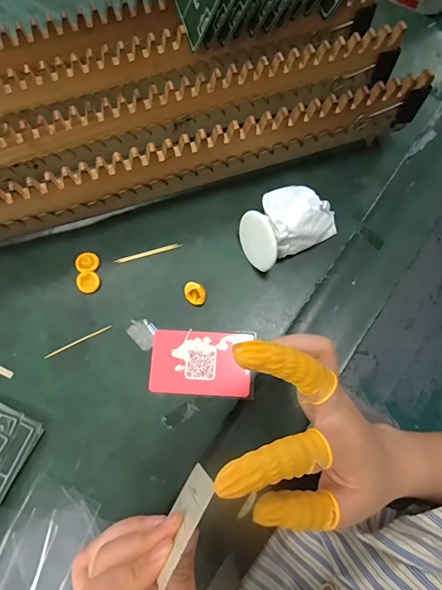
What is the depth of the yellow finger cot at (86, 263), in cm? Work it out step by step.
Opposite edges: (74, 262), (100, 262)
Actual size: about 2.4 cm
Apparent size = 100 - 74 = 26 px
Focal length: about 380 px
Depth = focal length * actual size / apparent size = 380 * 2.4 / 26 = 35.1 cm
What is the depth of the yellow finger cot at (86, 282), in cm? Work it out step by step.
Opposite edges: (75, 282), (101, 282)
Actual size: about 2.3 cm
Apparent size = 101 - 75 = 26 px
Depth = focal length * actual size / apparent size = 380 * 2.3 / 26 = 33.6 cm
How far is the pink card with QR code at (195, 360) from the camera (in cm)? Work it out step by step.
Opposite edges: (149, 368), (251, 373)
Actual size: about 8.8 cm
Apparent size = sqrt((251 - 149)^2 + (373 - 368)^2) = 102 px
Depth = focal length * actual size / apparent size = 380 * 8.8 / 102 = 32.8 cm
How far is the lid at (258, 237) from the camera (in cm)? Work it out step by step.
Opposite edges: (249, 210), (267, 271)
Actual size: about 5.6 cm
Apparent size = sqrt((267 - 249)^2 + (271 - 210)^2) = 64 px
Depth = focal length * actual size / apparent size = 380 * 5.6 / 64 = 33.2 cm
